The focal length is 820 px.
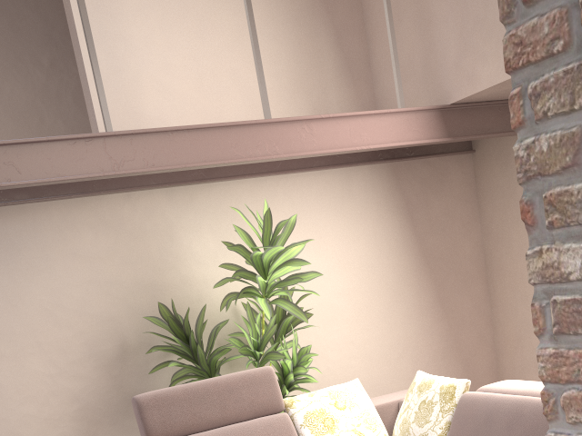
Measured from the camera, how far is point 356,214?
5823 mm

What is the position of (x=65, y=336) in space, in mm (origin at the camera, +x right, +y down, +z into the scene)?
(-1323, 682, 4921)

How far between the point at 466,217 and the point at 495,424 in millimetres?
2688

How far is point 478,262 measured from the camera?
621 centimetres

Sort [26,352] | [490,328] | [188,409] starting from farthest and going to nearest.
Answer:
[490,328]
[26,352]
[188,409]

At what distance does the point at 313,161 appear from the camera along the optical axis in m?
5.72

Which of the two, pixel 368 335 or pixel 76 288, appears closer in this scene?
pixel 76 288

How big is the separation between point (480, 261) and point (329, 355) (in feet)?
4.70

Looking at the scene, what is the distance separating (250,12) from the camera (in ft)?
16.0

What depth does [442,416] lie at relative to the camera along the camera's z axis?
13.4ft

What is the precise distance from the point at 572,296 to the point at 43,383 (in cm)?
412

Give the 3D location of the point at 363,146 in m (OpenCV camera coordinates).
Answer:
(0.42, -0.39, 5.05)

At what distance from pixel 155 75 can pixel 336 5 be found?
1360mm

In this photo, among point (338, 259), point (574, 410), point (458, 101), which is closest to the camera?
point (574, 410)

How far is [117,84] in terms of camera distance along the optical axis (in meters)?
5.37

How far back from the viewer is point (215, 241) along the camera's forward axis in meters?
5.38

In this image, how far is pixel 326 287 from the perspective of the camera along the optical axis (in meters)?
5.66

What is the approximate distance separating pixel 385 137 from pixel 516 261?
4.86ft

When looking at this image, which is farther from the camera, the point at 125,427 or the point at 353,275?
the point at 353,275

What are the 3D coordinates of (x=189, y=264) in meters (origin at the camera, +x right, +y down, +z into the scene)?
(-0.63, 0.29, 5.29)

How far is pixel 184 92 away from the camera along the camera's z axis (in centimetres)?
553

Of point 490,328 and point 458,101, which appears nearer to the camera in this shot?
point 458,101

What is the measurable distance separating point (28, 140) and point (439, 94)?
247 cm
